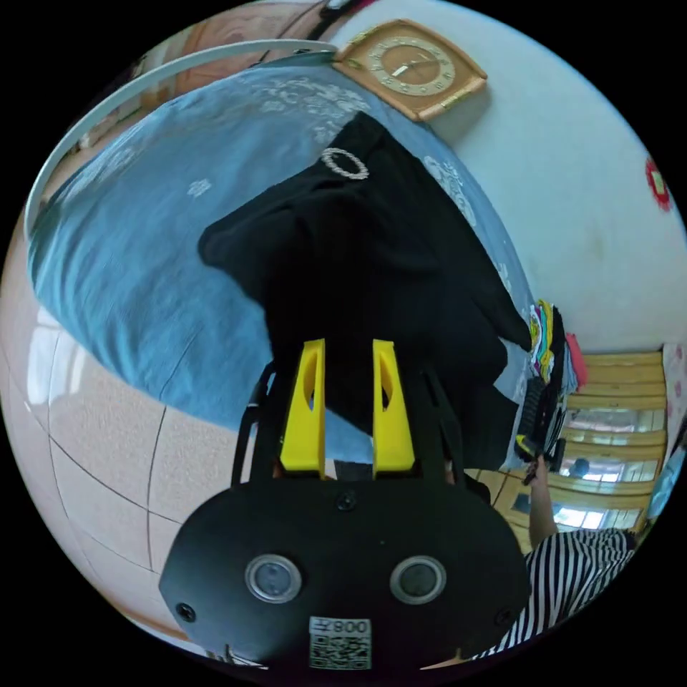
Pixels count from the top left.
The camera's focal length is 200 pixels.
Q1. Could you tell me how far apart the spot at pixel (259, 337) and the spot at pixel (524, 308) really are? In inches, please.
A1. Roughly 48 inches.

Q2. Could you tell me how far apart the spot at pixel (305, 169) and the spot at pixel (512, 353) really are? In inches, please.
A2. Roughly 33 inches.

Q3. Could you tell me how far apart the spot at pixel (266, 245) and the spot at pixel (248, 362) really are? In inches, please.
A3. Roughly 5 inches.

Q4. What's the camera depth reading for the spot at pixel (259, 337)? In inches, please.
A4. Roughly 8 inches.

